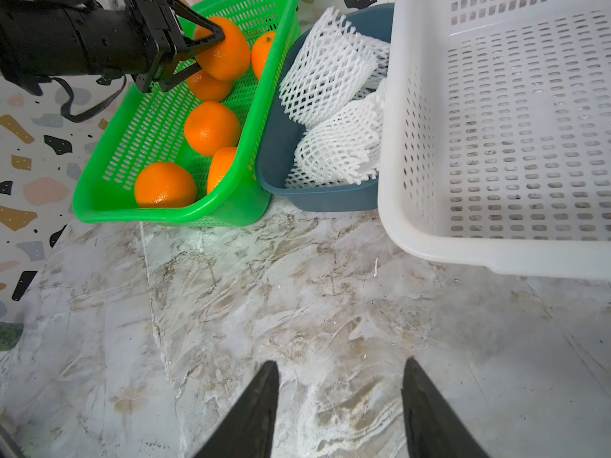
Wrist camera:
Which way is the round orange at 163,185, left or right of the gripper jaws? Reply in plain English.
Left!

If I wanted my jaws lined up with the white basket at 548,118, how far would I slide sideways? Reply in plain English.
20.1 cm to the right, approximately.

How long is a straight line from the fingertips to the blue bin at 351,197? Reply in plain English.
Around 17.3 cm to the blue bin at 351,197.

how far ahead of the gripper tips is the white basket at 548,118 along its axis
Reply in plain English.
20.8 cm along the approach axis.

How much does the wrist need to advance for the fingertips to be even with the round orange at 163,185? Reply in plain English.
25.9 cm.

